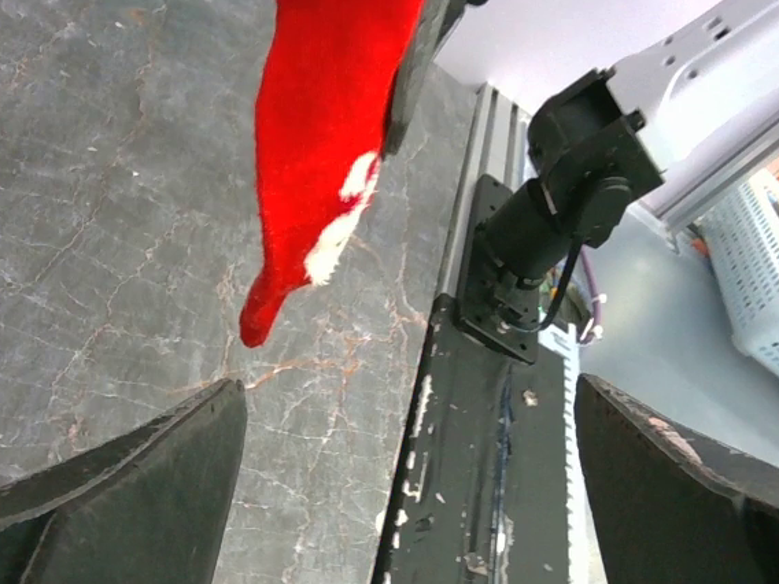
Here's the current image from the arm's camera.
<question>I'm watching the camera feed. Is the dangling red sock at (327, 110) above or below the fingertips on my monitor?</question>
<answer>The dangling red sock at (327, 110) appears above the fingertips in the picture.</answer>
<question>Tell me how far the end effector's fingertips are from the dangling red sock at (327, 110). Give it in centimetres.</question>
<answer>Estimated at 6.9 centimetres.</answer>
